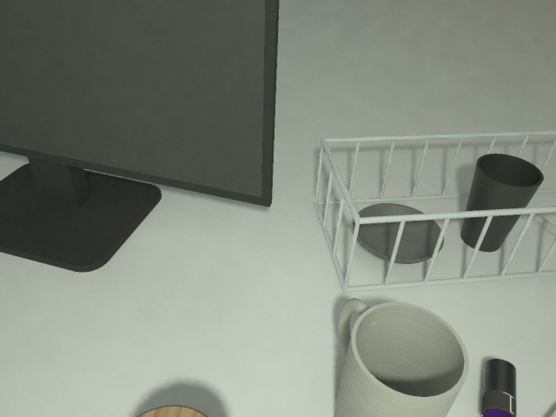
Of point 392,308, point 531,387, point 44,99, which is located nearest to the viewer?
point 392,308

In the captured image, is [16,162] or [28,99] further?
[16,162]

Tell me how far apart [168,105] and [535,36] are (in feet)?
4.140

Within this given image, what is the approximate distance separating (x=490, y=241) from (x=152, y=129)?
405 mm

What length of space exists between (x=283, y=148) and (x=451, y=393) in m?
0.505

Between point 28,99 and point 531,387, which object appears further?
point 28,99

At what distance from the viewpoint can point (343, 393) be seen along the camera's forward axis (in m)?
0.329

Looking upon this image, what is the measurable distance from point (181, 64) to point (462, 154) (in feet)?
1.687

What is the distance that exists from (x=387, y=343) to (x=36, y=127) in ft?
1.402

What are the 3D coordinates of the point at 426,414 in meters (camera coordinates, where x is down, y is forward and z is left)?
(0.131, 0.283, -0.094)

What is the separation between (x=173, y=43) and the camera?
0.386 metres

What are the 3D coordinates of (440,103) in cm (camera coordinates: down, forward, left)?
(-20.8, 88.6, -32.4)

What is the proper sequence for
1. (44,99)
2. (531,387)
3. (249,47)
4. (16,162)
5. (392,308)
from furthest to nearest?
(16,162), (44,99), (531,387), (249,47), (392,308)

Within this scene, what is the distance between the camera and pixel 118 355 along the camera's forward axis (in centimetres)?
41.2

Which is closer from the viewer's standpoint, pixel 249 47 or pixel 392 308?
pixel 392 308

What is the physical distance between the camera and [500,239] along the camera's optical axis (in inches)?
20.86

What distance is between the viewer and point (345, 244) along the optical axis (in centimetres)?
54.5

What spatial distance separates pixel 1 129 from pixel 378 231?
46.0 centimetres

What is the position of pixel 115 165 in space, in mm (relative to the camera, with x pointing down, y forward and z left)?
(-47, 491, 178)

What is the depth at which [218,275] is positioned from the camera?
496mm

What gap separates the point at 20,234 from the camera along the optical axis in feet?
1.717

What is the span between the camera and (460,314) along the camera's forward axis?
1.527ft

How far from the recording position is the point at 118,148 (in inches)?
18.72
